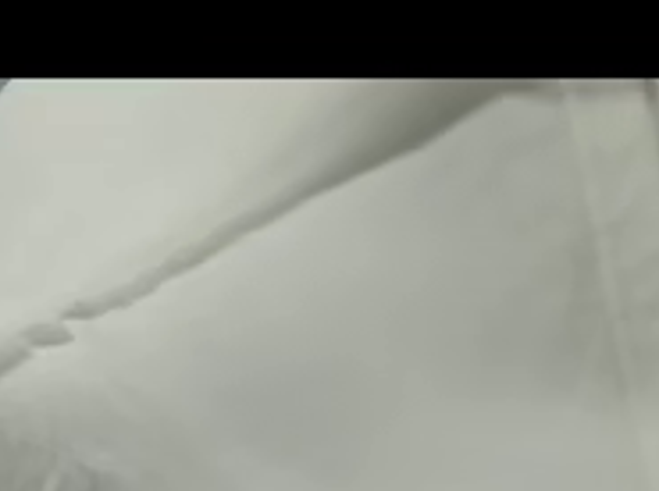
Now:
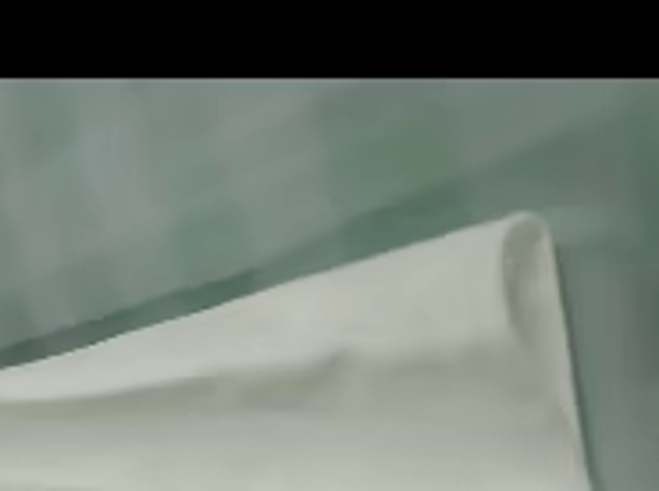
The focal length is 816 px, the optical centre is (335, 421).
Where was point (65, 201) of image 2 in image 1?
out of view
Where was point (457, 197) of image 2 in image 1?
out of view
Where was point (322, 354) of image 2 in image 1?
out of view
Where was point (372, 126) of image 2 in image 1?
out of view
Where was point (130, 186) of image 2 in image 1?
out of view
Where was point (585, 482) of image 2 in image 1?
out of view
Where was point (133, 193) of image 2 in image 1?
out of view
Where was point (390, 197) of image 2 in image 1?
out of view
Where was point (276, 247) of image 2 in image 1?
out of view
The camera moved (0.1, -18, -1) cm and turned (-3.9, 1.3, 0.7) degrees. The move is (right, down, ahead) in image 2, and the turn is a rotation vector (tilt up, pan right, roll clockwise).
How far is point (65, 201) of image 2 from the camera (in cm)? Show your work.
Match in image 1: out of view, so can't triangulate
Estimated depth ≈ 31.2 cm
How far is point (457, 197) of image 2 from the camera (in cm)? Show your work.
Match in image 1: out of view, so can't triangulate
Estimated depth ≈ 18.6 cm
